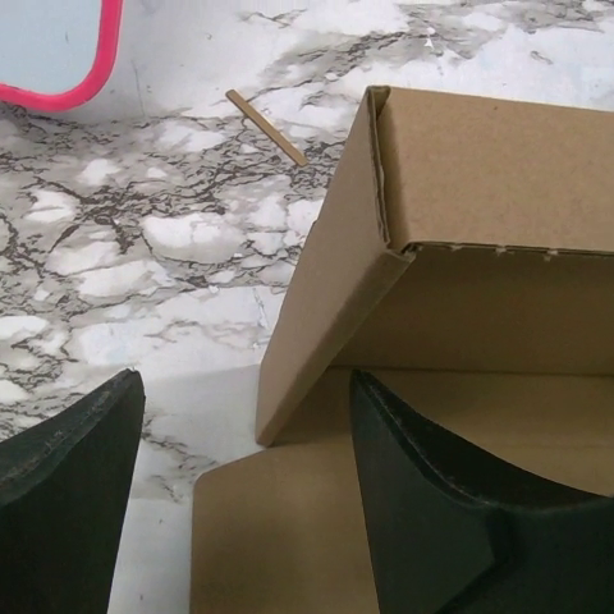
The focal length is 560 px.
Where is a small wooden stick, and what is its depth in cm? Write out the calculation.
Pixel: (233, 96)
Edges: (228, 91), (306, 164)
Size in pixels = √((306 − 228)² + (164 − 91)²) = 107 px
Physical size ≈ 5.0 cm
Depth = focal length × physical size ÷ size in pixels = 560 × 5.0 ÷ 107 = 26.2 cm
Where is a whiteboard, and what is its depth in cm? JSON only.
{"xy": [23, 51], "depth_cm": 19.2}
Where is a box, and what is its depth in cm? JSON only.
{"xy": [490, 191], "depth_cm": 8.0}
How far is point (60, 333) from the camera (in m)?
0.200
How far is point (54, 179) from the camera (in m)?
0.221
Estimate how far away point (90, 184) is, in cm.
22.3
